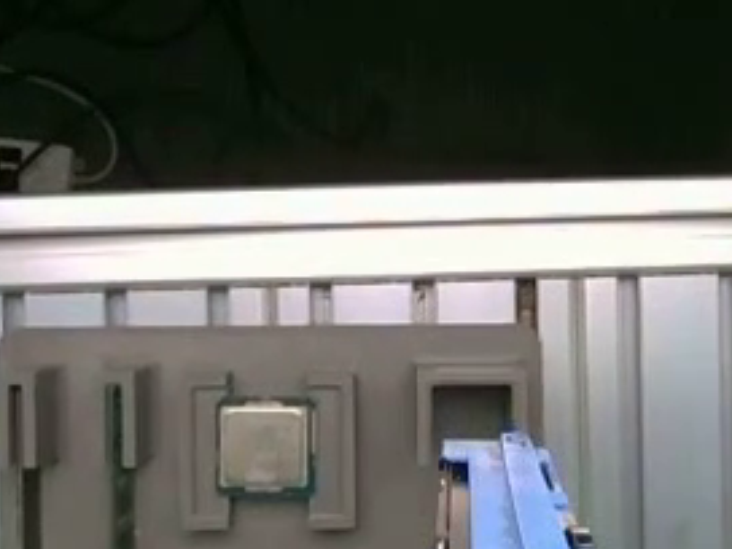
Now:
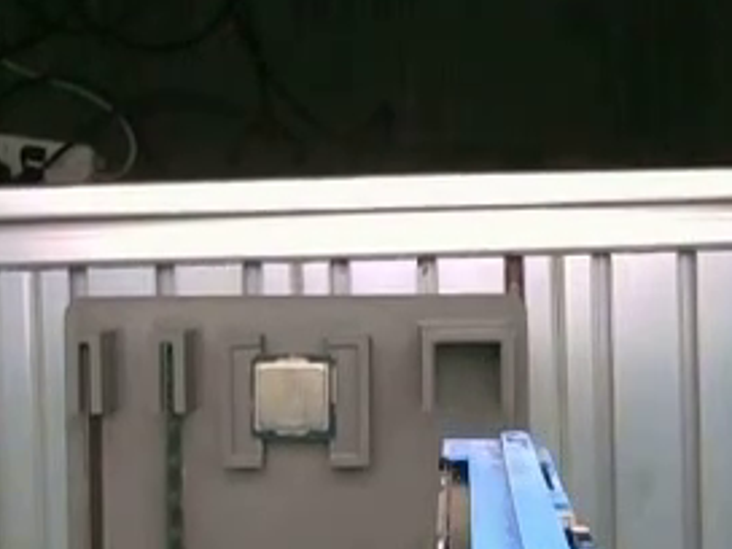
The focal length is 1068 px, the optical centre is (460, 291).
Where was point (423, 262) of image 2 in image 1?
[419, 286]
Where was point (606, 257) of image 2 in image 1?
[634, 280]
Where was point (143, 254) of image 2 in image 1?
[91, 277]
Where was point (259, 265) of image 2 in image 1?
[226, 290]
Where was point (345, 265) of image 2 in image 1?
[328, 290]
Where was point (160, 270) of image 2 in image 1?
[110, 296]
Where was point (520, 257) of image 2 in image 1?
[533, 280]
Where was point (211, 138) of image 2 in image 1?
[197, 138]
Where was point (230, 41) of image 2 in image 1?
[217, 35]
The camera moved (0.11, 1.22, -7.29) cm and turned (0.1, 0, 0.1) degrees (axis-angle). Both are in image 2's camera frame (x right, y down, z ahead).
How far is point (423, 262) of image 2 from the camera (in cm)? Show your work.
Match in image 1: (419, 286)
Lens distortion: small
Corrected for the turn = (419, 286) rotated by (-0.1, 0, -0.1) degrees = (419, 288)
Shift in y = 288 - 262 = 26 px
Pixels from centre = 288 - 291 = -3 px
Depth = (focal length · move down - pixels from centre · move ahead) / shift = (1068 · 1.22 - (-3) · (-7.29)) / 26 = (1302.96 - 21.87) / 26 = 1281.09 / 26 = 49.3 cm
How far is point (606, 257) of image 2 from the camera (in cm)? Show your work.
Match in image 1: (634, 280)
Lens distortion: small
Corrected for the turn = (634, 280) rotated by (-0.1, 0, -0.1) degrees = (634, 282)
Shift in x = 634 - 606 = 28 px
Pixels from centre = 634 - 460 = 174 px
Depth = (focal length · move right - pixels from centre · move ahead) / shift = (1068 · 0.11 - 174 · (-7.29)) / 28 = (117.48 - (-1268.46)) / 28 = 1385.94 / 28 = 49.5 cm
